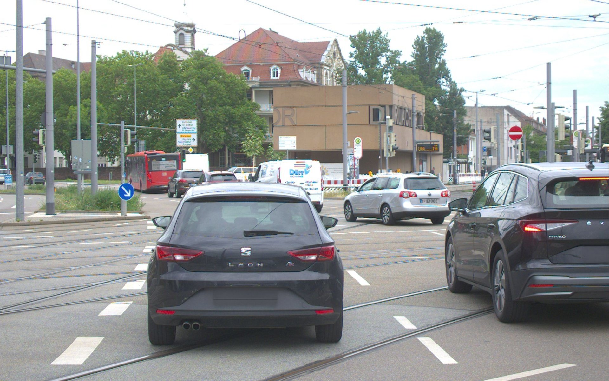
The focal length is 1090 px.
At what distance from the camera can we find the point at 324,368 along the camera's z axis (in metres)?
8.52

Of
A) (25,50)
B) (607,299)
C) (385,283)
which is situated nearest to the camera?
(607,299)

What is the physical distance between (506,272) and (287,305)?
323 centimetres

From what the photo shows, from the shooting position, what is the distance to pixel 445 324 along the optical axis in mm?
11060

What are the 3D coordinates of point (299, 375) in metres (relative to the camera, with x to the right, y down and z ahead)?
(-0.02, 1.45, 8.39)

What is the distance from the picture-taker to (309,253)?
28.8 feet

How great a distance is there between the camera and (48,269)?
1725 centimetres

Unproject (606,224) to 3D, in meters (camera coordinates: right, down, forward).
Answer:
(2.74, 0.34, 9.81)

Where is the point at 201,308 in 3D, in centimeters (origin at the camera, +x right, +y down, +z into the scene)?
(-81, 96, 869)

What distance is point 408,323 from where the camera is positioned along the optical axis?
432 inches

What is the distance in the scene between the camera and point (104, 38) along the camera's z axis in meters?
46.9

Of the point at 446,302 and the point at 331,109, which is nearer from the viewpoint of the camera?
the point at 446,302

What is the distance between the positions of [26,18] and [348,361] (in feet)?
87.0

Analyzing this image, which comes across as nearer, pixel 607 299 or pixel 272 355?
pixel 272 355

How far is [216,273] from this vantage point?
28.5ft

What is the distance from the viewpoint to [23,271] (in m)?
16.7

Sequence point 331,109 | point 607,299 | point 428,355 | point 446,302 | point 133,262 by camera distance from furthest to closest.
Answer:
1. point 331,109
2. point 133,262
3. point 446,302
4. point 607,299
5. point 428,355

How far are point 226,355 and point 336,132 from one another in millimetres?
71019

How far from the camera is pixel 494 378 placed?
26.4ft

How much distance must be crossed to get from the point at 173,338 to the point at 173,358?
0.16m

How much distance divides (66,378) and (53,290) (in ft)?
20.1

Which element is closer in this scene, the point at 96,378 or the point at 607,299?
the point at 96,378

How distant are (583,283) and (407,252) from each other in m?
10.6
